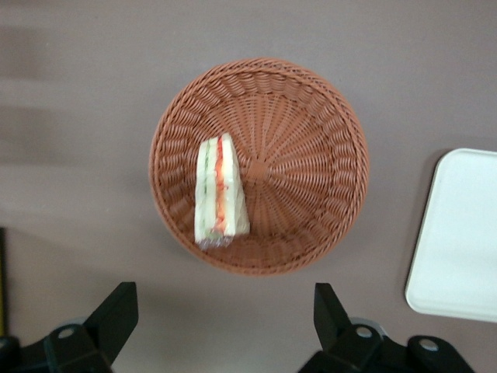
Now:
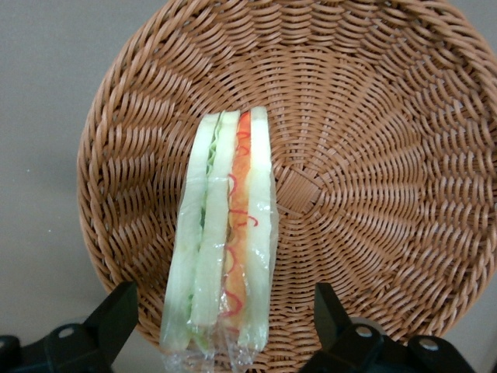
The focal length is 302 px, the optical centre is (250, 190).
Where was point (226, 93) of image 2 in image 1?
[210, 128]
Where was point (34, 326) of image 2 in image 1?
[142, 267]
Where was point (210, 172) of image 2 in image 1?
[206, 170]
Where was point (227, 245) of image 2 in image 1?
[216, 199]
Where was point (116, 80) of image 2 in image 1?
[158, 138]
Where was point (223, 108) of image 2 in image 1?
[210, 136]
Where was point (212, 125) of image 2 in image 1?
[205, 147]
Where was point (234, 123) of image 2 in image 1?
[215, 144]
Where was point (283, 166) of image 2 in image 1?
[246, 158]
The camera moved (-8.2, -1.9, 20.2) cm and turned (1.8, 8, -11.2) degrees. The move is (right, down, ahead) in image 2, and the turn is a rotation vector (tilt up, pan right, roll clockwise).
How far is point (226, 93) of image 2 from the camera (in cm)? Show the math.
Match in image 1: (210, 128)
Lens distortion: small
Corrected for the turn = (210, 128) rotated by (-1.8, -8, 11.2) degrees = (179, 125)
Disparity in x = 179 - 226 = -47 px
Pixels from centre = 179 - 250 = -71 px
Depth = (focal length · move right - pixels from centre · move ahead) / disparity = (302 · (-8.2) - (-71) · 20.2) / (-47) = (-2476.4 - (-1434.2)) / (-47) = -1042.2 / (-47) = 22.2 cm
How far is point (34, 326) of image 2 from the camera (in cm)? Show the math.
Match in image 1: (142, 267)
Lens distortion: small
Corrected for the turn = (142, 267) rotated by (-1.8, -8, 11.2) degrees = (75, 254)
Disparity in y = 254 - 326 = -72 px
Pixels from centre = 254 - 190 = 64 px
Depth = (focal length · move down - pixels from centre · move ahead) / disparity = (302 · (-1.9) - 64 · 20.2) / (-72) = (-573.8 - 1292.8) / (-72) = -1866.6 / (-72) = 25.9 cm
